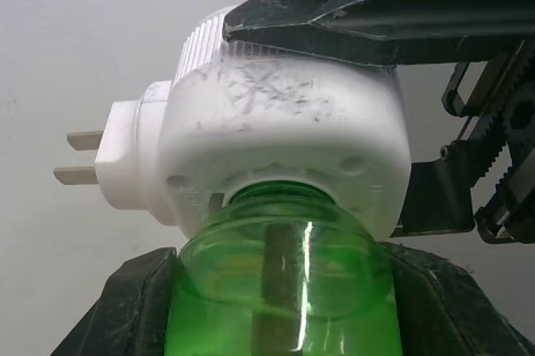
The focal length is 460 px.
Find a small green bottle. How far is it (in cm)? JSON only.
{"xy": [282, 317], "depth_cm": 6.9}
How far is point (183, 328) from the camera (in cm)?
7.4
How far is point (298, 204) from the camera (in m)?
0.077
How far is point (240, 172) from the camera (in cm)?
8.5
